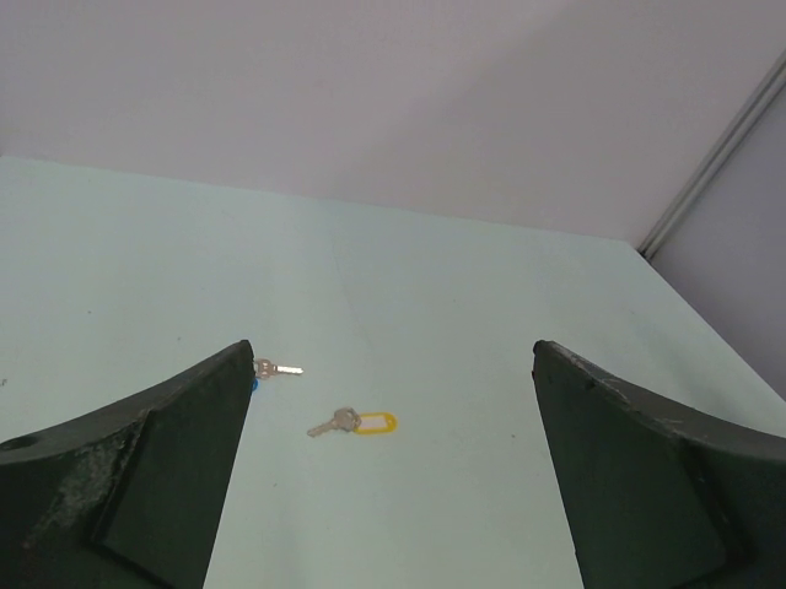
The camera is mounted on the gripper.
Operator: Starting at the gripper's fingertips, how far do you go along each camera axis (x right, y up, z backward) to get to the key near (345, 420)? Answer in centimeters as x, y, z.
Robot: (-4.9, -10.2, -31.9)
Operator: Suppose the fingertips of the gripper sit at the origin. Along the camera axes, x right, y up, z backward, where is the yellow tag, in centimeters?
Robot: (-2.3, -10.6, -32.7)
